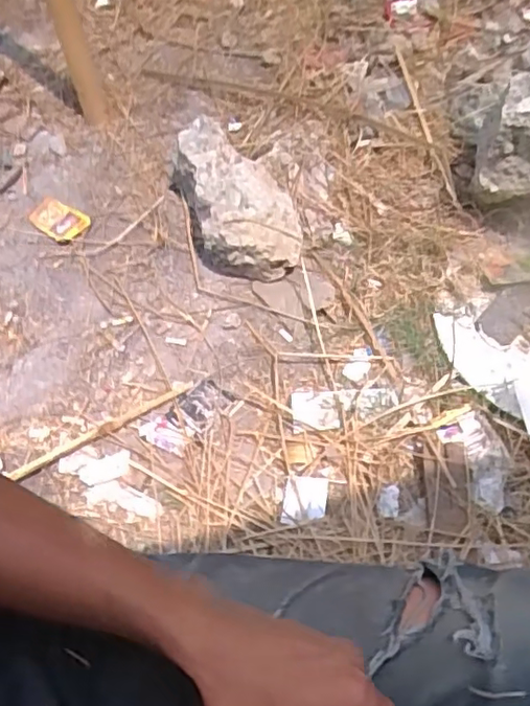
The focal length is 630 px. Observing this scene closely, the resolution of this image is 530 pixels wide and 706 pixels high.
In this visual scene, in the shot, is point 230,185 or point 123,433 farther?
point 230,185

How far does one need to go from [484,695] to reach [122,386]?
2.127ft

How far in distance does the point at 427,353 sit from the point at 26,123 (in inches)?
33.21

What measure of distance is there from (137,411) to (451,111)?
0.78 metres

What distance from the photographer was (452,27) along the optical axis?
1.31 meters

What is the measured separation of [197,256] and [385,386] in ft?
1.30

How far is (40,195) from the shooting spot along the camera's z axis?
1.12 metres

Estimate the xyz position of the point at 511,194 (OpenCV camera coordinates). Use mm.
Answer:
(380, -243, 990)

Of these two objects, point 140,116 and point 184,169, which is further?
point 140,116

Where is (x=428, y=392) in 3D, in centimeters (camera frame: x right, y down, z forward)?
(22.7, 5.6, 88.0)

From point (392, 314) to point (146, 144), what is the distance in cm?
56.8

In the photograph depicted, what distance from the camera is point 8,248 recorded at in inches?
42.49

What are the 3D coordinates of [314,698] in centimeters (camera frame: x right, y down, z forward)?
(2.6, 18.3, 32.5)

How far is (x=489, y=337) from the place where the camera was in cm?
93.9

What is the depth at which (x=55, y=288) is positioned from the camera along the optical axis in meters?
1.04

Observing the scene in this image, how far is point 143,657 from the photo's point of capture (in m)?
0.44

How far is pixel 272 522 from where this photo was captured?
78.9 centimetres

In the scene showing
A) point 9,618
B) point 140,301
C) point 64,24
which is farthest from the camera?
point 64,24

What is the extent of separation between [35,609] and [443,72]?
1.20 metres

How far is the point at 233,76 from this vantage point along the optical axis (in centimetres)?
129.3

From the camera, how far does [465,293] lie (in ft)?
3.23

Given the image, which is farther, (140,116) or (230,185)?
(140,116)

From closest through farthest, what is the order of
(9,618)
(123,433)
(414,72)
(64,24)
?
(9,618)
(123,433)
(64,24)
(414,72)
